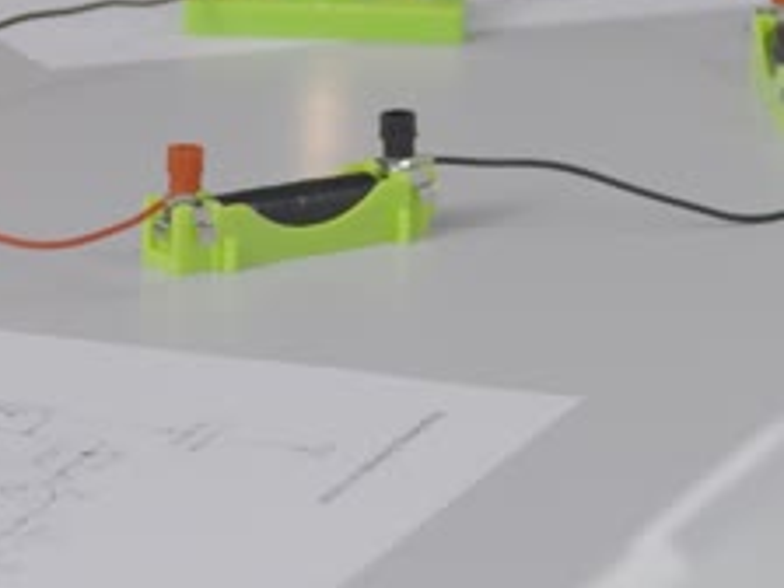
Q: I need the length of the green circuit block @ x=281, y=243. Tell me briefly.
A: Approximately 0.08 metres.
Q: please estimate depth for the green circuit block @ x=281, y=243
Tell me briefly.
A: About 1.50 metres.
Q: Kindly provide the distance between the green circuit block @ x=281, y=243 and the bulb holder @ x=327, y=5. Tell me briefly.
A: Roughly 0.19 metres.
